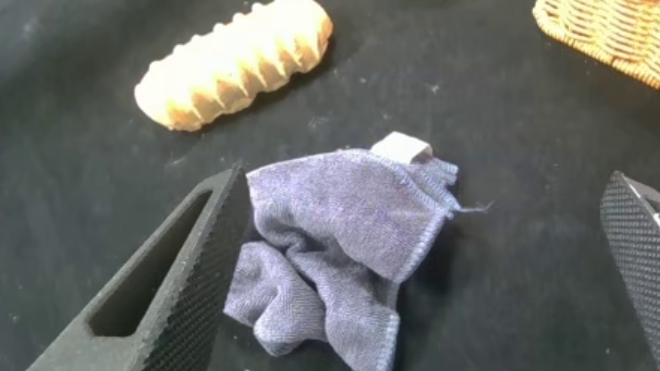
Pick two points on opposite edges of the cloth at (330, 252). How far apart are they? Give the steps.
Physical size ≈ 13.7 cm
Opposite edges: (271, 355), (400, 135)
Size in the image = √((400 − 271)² + (355 − 135)²) = 255 px
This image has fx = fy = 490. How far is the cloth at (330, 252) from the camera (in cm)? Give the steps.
Distance from the camera = focal length × physical size / size in the image = 490 × 13.7 / 255 = 26.3 cm
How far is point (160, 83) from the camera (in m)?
0.334
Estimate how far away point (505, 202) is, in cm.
27.0
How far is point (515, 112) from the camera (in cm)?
29.2
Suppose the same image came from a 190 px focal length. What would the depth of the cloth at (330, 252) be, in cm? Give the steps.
Distance from the camera = focal length × physical size / size in the image = 190 × 13.7 / 255 = 10.2 cm
